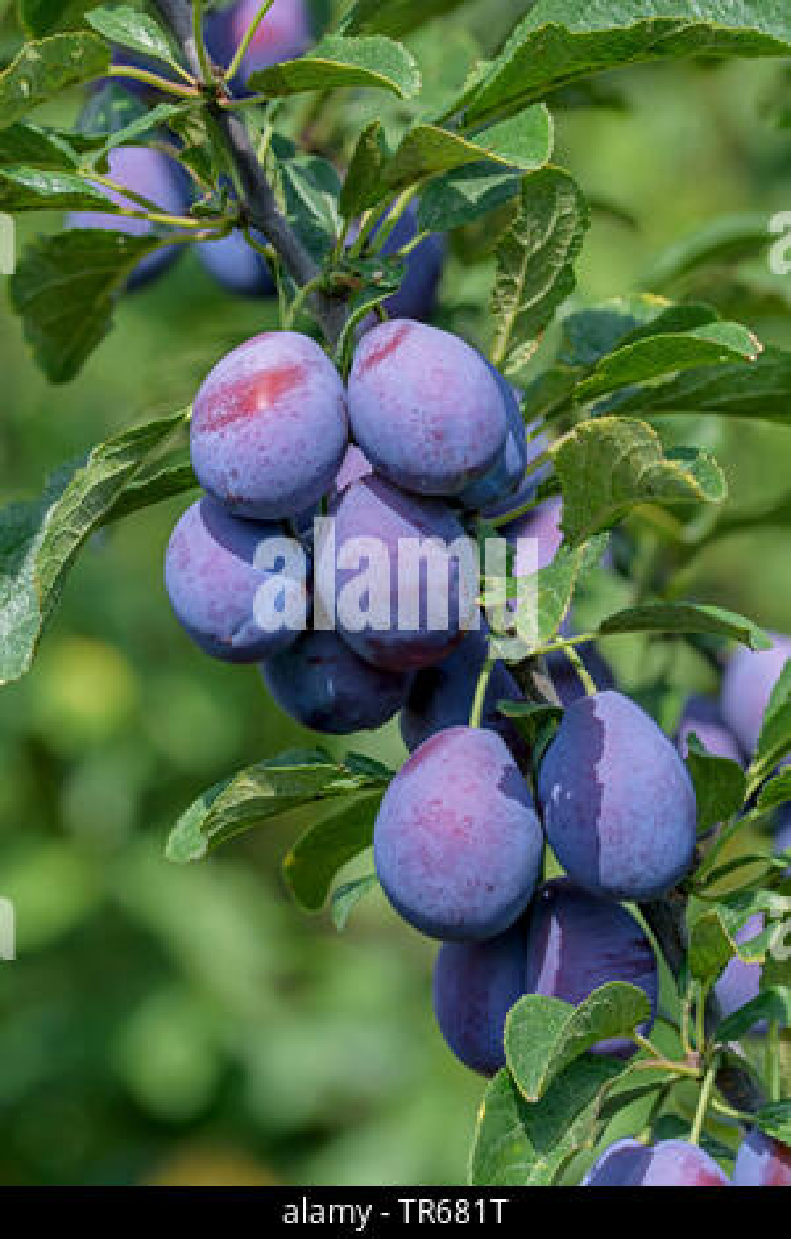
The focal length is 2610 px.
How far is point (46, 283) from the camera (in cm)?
68.6
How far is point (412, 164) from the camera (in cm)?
59.6
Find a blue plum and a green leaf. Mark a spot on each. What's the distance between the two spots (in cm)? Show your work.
Blue plum: pixel (618, 800), depth ≈ 57.4 cm
Green leaf: pixel (267, 800), depth ≈ 59.9 cm
Gap in the image plane ≈ 7.8 cm
Depth gap = 59.9 − 57.4 = 2.5 cm
Total distance = √(gap in the image plane² + depth gap²) = √(7.8² + 2.5²) = 8.2 cm
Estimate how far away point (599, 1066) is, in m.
0.584
